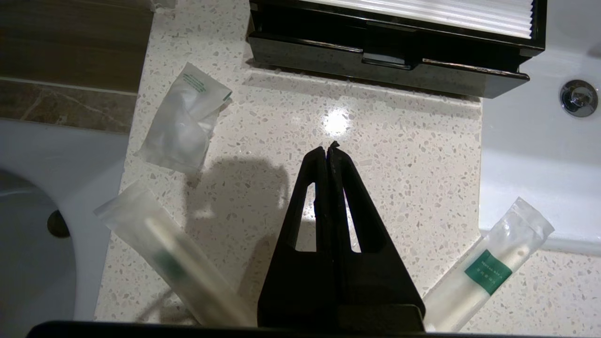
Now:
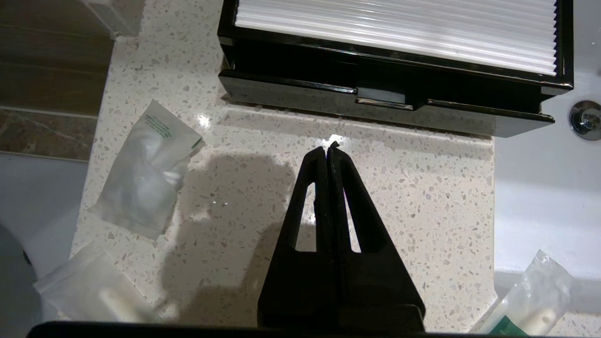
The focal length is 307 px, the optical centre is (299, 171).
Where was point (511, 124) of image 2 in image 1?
[494, 83]
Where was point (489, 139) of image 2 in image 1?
[478, 101]
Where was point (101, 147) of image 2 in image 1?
[143, 102]
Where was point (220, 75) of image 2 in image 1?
[249, 37]
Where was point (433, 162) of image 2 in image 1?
[428, 120]
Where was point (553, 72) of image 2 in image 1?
[529, 36]
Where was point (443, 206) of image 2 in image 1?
[436, 158]
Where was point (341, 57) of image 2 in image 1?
[351, 22]
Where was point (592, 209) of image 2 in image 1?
[577, 178]
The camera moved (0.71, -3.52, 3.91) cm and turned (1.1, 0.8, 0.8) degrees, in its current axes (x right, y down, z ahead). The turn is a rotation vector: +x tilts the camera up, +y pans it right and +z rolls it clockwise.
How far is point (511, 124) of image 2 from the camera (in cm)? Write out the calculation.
In image 1: (494, 83)
Lens distortion: small
Corrected for the turn = (494, 83) rotated by (-1.1, -0.8, -0.8) degrees = (486, 87)
Disparity in y = 87 - 124 = -37 px
Pixels from centre = 87 - 171 = -84 px
Depth = (focal length × move down - pixels from centre × move ahead) / disparity = (307 × (-3.52) - (-84) × 3.91) / (-37) = (-1080.64 - (-328.44)) / (-37) = -752.2 / (-37) = 20.3 cm
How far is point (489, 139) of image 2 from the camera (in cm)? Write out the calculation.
In image 1: (478, 101)
Lens distortion: small
Corrected for the turn = (478, 101) rotated by (-1.1, -0.8, -0.8) degrees = (471, 105)
Disparity in y = 105 - 139 = -34 px
Pixels from centre = 105 - 171 = -66 px
Depth = (focal length × move down - pixels from centre × move ahead) / disparity = (307 × (-3.52) - (-66) × 3.91) / (-34) = (-1080.64 - (-258.06)) / (-34) = -822.58 / (-34) = 24.2 cm
